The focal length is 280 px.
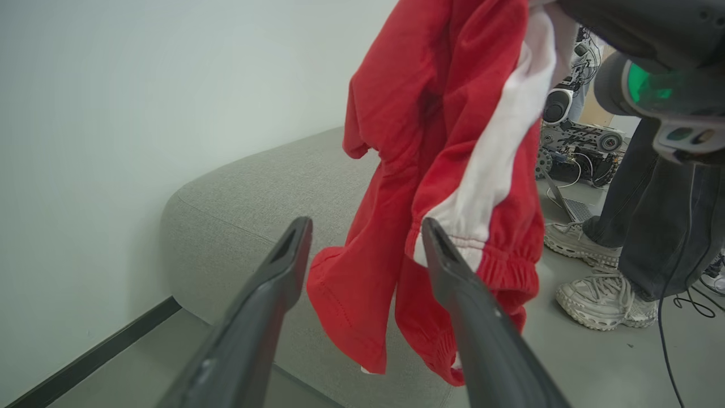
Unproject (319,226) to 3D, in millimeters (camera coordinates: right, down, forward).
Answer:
(-66, 10, 392)

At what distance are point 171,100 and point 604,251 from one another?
1.249 m

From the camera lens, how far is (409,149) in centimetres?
15.0

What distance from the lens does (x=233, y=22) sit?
19.27 inches

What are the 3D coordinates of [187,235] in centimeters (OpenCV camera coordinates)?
(-28.7, 2.6, 43.2)

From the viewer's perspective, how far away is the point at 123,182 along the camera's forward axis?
0.445 m

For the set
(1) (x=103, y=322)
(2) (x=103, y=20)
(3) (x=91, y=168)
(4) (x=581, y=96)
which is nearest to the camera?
(2) (x=103, y=20)

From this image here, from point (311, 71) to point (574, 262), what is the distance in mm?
1051

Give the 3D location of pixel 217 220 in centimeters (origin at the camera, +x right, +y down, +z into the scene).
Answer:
(-22.5, 0.2, 41.2)

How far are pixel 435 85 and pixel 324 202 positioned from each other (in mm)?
316

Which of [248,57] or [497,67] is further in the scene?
[248,57]

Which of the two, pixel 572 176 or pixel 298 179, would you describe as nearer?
pixel 298 179

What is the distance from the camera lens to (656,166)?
60.1 centimetres

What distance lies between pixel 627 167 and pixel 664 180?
0.436 feet

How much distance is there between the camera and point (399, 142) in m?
0.147

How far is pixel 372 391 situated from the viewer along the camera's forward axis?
36.5 centimetres

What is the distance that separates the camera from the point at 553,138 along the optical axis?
4.890 feet

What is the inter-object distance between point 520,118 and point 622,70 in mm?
126

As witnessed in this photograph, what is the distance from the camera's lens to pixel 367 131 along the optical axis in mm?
150

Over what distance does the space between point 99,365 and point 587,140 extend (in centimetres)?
204.5

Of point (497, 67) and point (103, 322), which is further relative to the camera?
point (103, 322)

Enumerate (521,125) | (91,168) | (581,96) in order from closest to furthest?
(521,125) → (91,168) → (581,96)

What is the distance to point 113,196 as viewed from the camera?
43.8 cm
